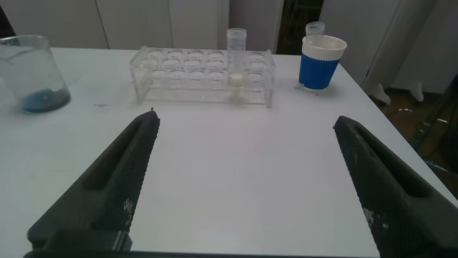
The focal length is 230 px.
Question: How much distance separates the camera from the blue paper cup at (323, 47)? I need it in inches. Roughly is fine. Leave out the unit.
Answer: 17

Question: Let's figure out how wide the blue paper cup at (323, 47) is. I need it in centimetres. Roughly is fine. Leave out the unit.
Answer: 6

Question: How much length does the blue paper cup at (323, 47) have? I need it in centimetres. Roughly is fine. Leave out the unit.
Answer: 10

